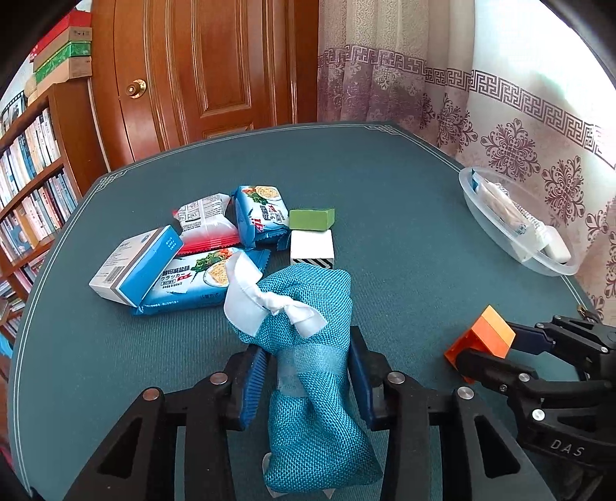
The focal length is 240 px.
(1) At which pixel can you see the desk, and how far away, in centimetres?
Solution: (404, 231), 22.6 cm
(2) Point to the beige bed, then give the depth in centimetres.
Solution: This photo doesn't show any beige bed.
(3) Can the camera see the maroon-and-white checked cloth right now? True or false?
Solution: false
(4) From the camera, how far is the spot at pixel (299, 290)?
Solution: 10.4 cm, roughly.
